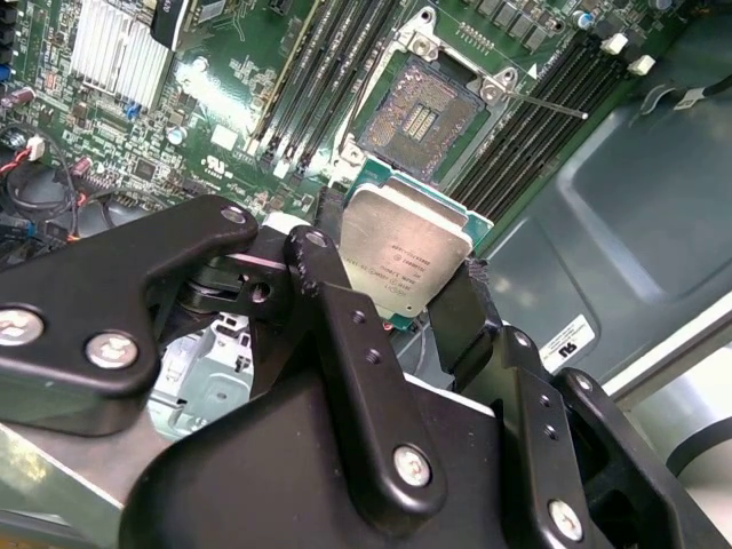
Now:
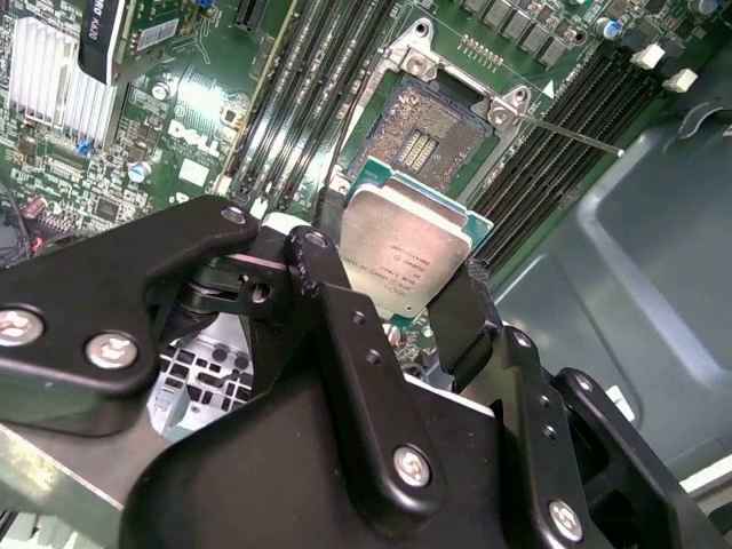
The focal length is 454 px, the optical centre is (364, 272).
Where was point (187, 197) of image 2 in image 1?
[216, 160]
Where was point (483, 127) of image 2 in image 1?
[476, 102]
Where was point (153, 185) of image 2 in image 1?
[188, 148]
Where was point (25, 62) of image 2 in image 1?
[86, 35]
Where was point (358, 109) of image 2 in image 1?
[370, 84]
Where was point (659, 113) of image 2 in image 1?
[626, 95]
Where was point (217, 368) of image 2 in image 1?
[233, 322]
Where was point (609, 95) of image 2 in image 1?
[583, 77]
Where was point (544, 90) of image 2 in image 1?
[529, 72]
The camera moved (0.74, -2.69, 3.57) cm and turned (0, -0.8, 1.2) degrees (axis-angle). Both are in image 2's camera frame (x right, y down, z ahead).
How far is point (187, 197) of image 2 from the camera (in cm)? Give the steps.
In image 1: (216, 160)
Lens distortion: small
Without the rotation = (216, 160) rotated by (0, 0.8, -1.2) degrees = (221, 164)
Shift in x = 221 - 187 = 34 px
Pixels from centre = 221 - 364 = -143 px
Depth = (focal length * move right - pixels from centre * move ahead) / shift = (454 * 0.74 - (-143) * 3.57) / 34 = (335.96 - (-510.51)) / 34 = 846.47 / 34 = 24.9 cm
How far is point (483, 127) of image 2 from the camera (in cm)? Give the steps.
In image 1: (476, 102)
Lens distortion: small
Without the rotation = (476, 102) rotated by (0, 0.8, -1.2) degrees = (479, 99)
Shift in y = 99 - 127 = -28 px
Pixels from centre = 99 - 272 = -173 px
Depth = (focal length * move down - pixels from centre * move ahead) / shift = (454 * (-2.69) - (-173) * 3.57) / (-28) = (-1221.26 - (-617.61)) / (-28) = -603.65 / (-28) = 21.6 cm
